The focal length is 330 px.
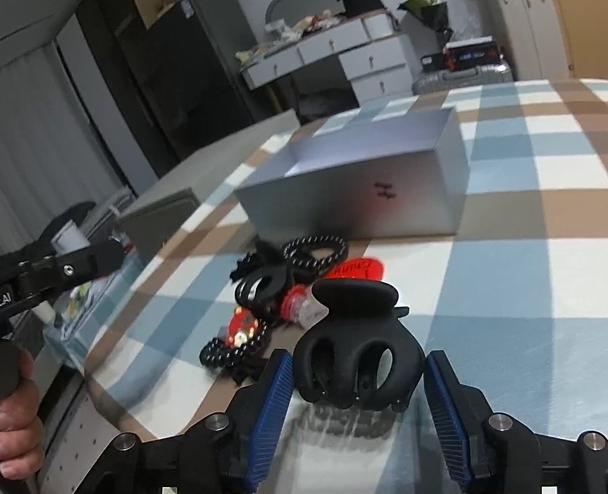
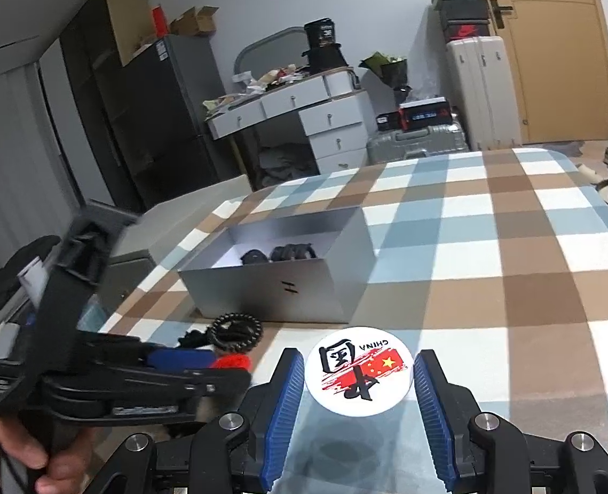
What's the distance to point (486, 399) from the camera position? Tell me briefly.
16 centimetres.

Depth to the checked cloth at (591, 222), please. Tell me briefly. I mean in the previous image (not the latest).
15 centimetres, roughly.

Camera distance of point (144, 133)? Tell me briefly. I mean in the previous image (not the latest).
255 centimetres, roughly.

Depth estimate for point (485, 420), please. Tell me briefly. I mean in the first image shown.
Maybe 7 centimetres.

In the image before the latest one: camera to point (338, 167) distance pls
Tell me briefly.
It's 22 centimetres away.

